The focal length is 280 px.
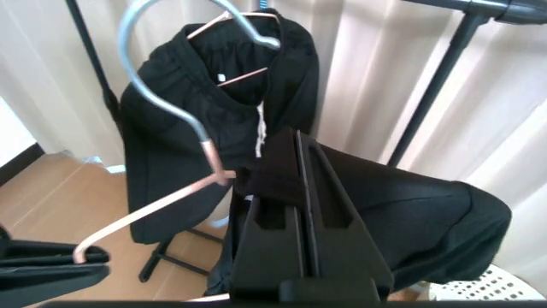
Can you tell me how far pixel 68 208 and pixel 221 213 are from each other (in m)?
0.807

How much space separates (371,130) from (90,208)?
4.721 ft

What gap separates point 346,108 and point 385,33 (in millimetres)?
207

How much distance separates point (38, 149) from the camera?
163.6 cm

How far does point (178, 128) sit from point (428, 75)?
531 millimetres

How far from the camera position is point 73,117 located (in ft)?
4.469

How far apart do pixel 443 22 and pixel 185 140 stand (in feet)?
1.817

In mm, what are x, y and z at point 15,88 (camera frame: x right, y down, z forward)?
(-1226, -306, 1315)

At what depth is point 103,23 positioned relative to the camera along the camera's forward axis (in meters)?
0.925

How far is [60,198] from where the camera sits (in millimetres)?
1460

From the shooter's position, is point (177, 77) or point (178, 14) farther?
point (178, 14)

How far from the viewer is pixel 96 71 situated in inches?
31.99

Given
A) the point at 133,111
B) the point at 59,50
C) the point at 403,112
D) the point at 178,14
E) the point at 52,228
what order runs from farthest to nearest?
the point at 52,228 → the point at 59,50 → the point at 178,14 → the point at 403,112 → the point at 133,111

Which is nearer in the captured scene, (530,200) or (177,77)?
(177,77)

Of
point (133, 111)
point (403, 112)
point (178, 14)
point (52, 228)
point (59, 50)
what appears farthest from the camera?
point (52, 228)

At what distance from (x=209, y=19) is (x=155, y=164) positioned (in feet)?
1.538

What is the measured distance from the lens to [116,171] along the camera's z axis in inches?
63.29

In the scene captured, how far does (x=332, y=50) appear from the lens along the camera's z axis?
64.4cm

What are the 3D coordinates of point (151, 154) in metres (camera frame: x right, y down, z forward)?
(-0.251, 0.004, 0.580)

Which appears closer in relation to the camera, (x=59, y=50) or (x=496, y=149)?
(x=496, y=149)

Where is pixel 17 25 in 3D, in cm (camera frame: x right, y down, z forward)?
(-95.3, -47.7, 103.1)

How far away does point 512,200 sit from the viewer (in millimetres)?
729

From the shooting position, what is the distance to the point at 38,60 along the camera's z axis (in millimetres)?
1139
